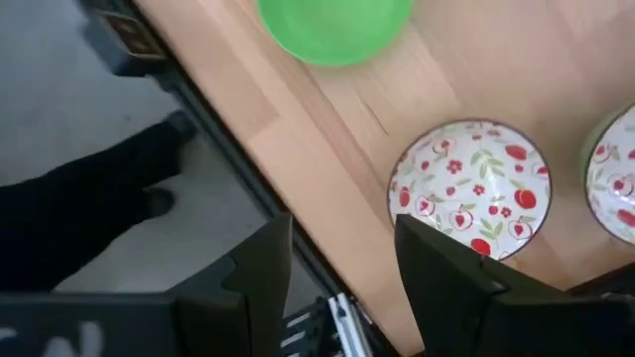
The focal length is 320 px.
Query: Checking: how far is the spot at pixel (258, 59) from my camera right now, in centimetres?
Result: 29.3 cm
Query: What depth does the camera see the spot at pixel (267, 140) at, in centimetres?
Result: 31.6 cm
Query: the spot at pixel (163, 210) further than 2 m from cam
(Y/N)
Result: N
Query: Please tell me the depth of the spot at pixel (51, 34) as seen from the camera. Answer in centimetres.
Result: 116.0 cm
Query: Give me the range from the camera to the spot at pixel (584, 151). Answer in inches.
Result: 9.6 in
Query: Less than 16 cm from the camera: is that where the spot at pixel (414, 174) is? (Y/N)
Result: N
